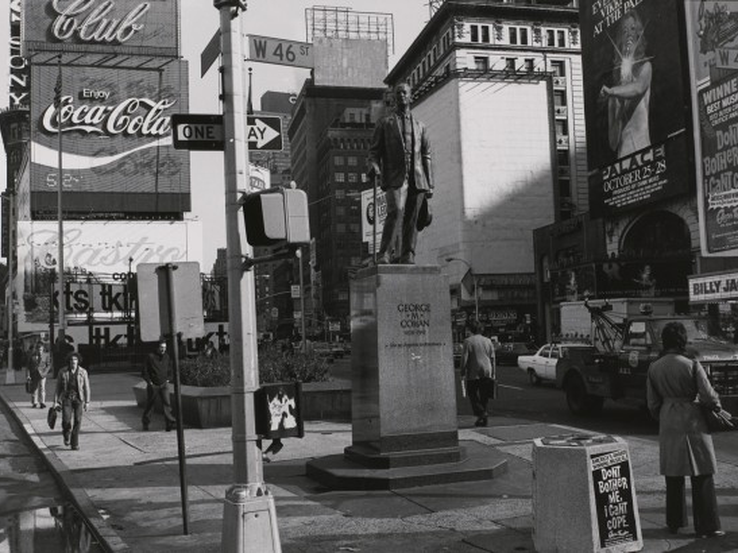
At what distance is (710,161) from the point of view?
1462 inches

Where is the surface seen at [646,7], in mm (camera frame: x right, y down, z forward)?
(15767, -15268, 44546)

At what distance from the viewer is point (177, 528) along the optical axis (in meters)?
7.72

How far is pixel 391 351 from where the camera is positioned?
9.42 m

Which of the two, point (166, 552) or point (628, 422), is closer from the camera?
point (166, 552)

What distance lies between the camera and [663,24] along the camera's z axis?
4329 centimetres

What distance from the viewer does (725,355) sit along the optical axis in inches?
509

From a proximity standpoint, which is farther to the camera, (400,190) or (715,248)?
(715,248)

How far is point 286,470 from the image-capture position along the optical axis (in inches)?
419

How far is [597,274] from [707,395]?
147 ft

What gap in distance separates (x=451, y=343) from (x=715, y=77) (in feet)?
98.7

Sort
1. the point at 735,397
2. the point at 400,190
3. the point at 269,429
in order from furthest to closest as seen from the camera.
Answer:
the point at 735,397, the point at 400,190, the point at 269,429

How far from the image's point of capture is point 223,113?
21.0 ft

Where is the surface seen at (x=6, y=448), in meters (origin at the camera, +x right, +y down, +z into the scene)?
(-6.97, 3.30, 15.22)

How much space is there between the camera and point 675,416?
6.65 metres

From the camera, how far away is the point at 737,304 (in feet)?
118

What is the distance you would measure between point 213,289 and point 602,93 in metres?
27.0

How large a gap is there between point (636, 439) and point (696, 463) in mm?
6200

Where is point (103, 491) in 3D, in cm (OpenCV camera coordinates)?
(-331, 268, 984)

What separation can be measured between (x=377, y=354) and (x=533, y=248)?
69.1m

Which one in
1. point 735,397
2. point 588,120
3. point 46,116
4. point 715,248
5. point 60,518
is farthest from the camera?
point 46,116

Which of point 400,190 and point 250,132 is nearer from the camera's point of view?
point 250,132

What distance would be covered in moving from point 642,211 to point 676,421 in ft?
152
